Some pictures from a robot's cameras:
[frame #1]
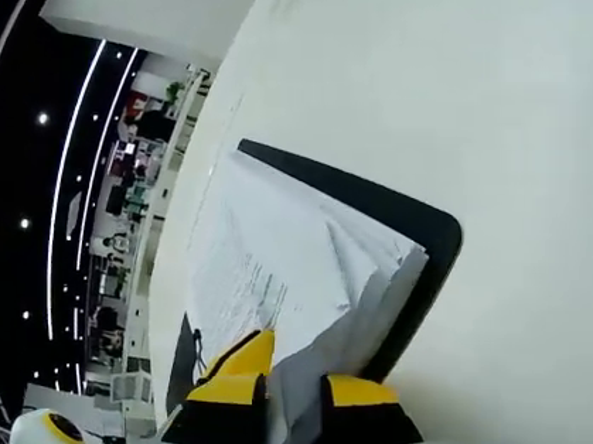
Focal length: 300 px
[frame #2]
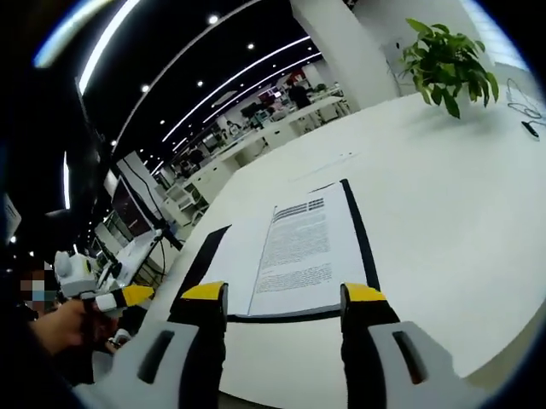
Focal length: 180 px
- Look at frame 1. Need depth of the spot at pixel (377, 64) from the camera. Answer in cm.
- Roughly 16.3cm from the viewpoint.
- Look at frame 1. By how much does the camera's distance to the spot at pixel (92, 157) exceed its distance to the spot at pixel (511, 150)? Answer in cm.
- I'd say 498.0cm.
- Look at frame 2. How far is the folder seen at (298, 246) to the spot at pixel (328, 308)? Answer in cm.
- About 13.5cm.
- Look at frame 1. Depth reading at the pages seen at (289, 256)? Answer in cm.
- About 15.4cm.
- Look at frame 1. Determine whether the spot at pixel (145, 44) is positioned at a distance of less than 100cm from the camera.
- Nope
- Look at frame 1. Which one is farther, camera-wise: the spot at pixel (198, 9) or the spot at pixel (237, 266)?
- The spot at pixel (198, 9), it's more distant.
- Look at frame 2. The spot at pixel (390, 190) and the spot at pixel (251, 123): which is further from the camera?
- The spot at pixel (251, 123) is farther.
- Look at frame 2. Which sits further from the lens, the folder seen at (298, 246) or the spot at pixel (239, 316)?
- The more distant is the folder seen at (298, 246).
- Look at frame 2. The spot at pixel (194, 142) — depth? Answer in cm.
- 519.4cm or so.
